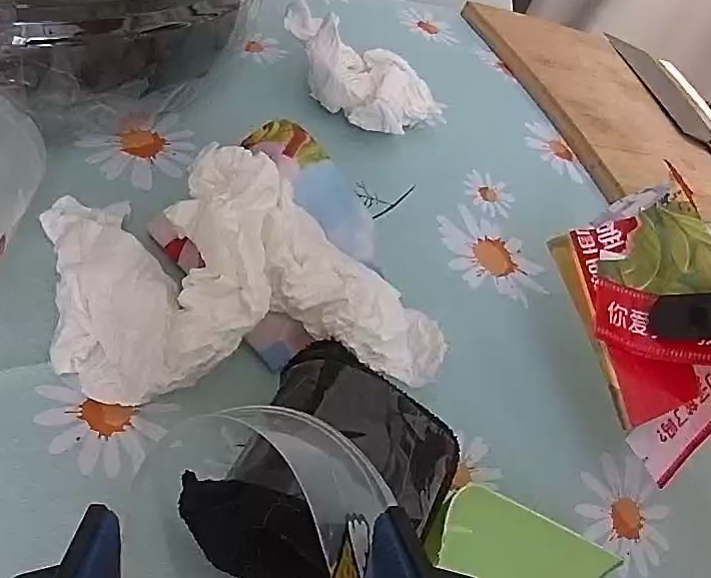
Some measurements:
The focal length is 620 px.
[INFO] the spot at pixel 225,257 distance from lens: 20.9 centimeters
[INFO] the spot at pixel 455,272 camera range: 31.9 centimeters
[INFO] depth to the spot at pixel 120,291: 21.7 centimeters
